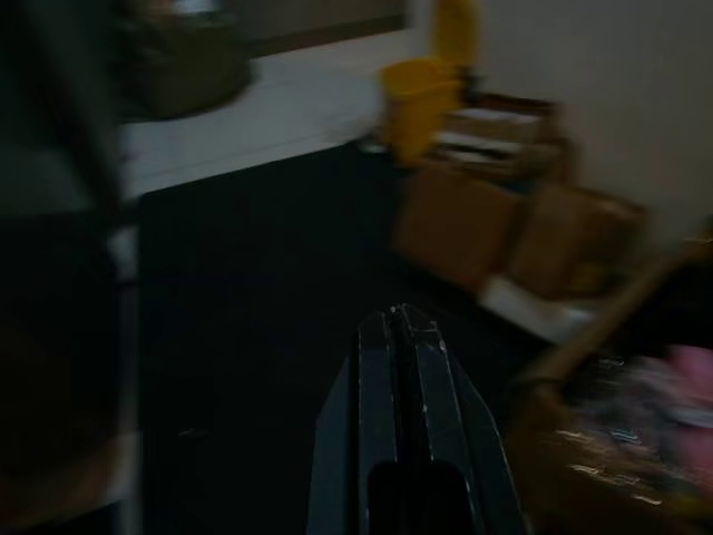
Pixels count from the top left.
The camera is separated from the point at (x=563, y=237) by 83.8 cm.
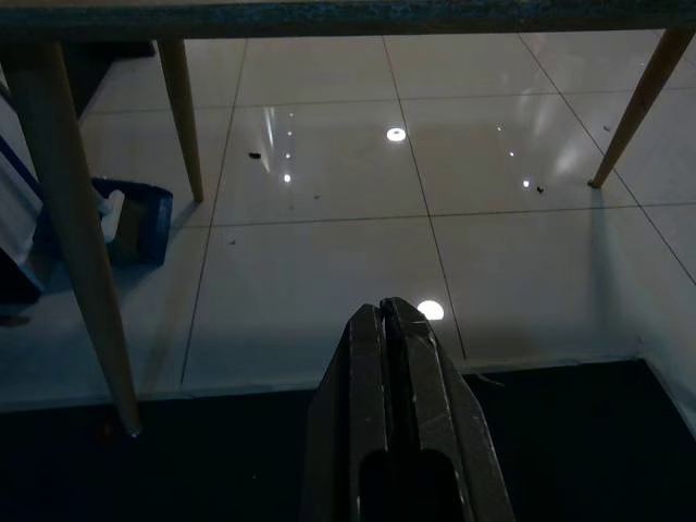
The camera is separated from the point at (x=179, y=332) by 94.8 cm.
